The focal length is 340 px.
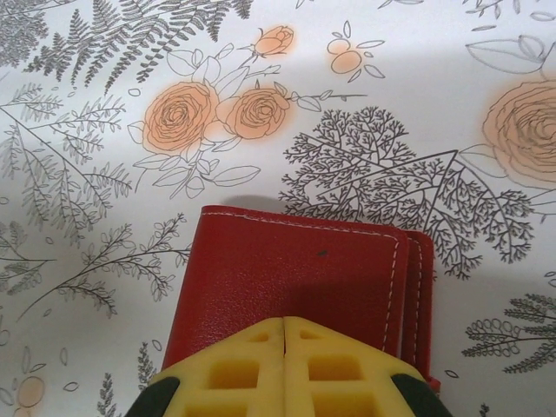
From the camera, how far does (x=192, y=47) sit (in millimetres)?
150

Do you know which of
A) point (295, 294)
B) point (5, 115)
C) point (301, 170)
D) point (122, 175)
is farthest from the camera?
point (5, 115)

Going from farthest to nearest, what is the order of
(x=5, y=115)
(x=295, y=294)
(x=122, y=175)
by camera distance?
(x=5, y=115)
(x=122, y=175)
(x=295, y=294)

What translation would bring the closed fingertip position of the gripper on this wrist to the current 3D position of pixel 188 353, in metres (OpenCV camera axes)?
(-0.028, 0.006, 0.004)

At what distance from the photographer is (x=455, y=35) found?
0.12m

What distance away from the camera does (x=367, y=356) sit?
0.07 meters

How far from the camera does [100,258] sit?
0.13 metres

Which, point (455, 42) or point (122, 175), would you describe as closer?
point (455, 42)

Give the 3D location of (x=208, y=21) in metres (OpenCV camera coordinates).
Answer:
(-0.033, -0.085, 0.153)

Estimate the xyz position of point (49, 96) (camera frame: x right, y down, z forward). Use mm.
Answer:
(-115, -55, 167)

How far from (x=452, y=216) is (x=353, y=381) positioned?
59 millimetres

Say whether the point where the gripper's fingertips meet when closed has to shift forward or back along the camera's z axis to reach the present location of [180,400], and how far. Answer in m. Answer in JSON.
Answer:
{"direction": "back", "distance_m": 0.036}

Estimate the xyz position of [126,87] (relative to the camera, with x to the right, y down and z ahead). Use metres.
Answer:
(-0.070, -0.055, 0.153)

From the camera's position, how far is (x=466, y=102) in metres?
0.11

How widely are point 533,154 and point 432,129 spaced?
1.13 inches

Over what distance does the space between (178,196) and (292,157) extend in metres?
0.04

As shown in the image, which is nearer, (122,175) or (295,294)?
(295,294)

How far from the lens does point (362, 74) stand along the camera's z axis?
121mm

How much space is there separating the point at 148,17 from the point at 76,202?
0.10 m

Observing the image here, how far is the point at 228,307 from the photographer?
0.319ft

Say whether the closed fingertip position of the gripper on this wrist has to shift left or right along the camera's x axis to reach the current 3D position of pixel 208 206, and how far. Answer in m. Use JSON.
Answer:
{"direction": "left", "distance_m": 0.024}

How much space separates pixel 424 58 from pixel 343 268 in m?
0.08

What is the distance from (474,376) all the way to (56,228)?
153mm

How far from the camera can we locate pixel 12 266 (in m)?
0.14

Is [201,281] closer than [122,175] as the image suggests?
Yes

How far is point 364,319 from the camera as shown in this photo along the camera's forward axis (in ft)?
0.29

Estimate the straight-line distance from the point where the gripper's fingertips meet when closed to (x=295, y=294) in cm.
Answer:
1.2
